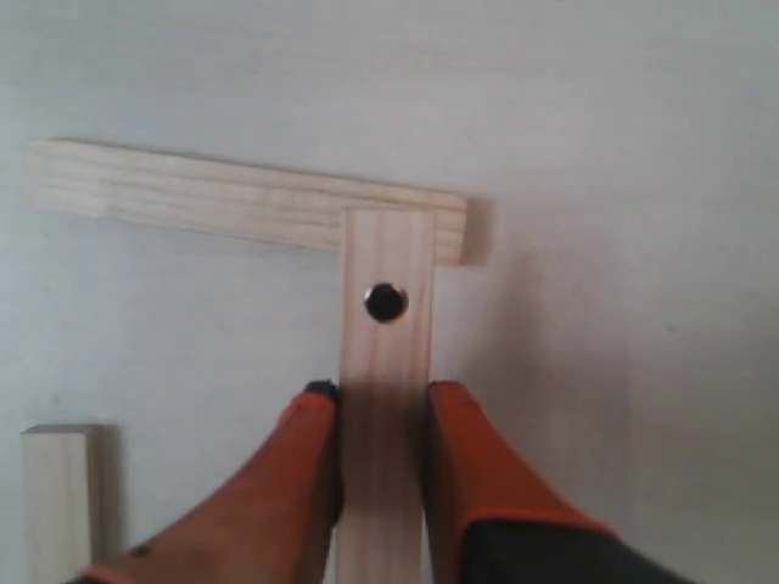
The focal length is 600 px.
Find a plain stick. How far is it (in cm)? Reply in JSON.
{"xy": [220, 201], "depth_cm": 15.0}
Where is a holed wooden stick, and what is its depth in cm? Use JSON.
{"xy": [386, 366], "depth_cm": 10.4}
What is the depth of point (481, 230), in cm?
15.1
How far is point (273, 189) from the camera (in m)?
0.150
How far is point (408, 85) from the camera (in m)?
0.151
